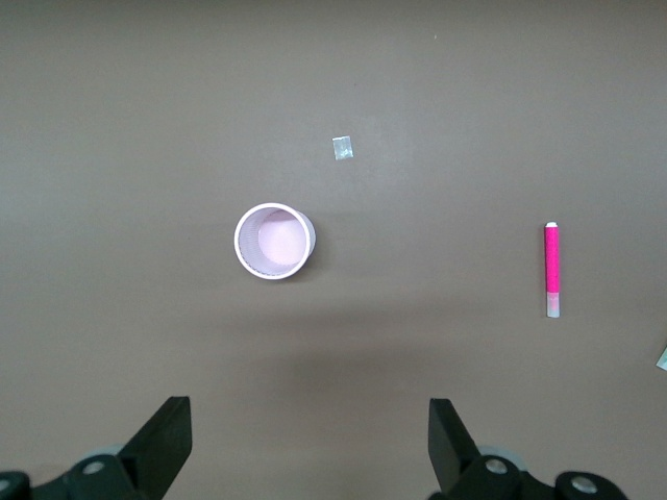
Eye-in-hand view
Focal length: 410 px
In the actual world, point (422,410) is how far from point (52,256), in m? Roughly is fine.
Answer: 0.58 meters
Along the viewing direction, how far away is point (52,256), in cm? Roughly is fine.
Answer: 58 centimeters
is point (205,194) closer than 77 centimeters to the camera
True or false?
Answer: True
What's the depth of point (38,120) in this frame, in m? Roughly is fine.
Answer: 0.56 meters
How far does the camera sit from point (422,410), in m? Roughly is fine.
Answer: 0.58 meters
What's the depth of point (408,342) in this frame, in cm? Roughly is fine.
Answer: 57 centimeters
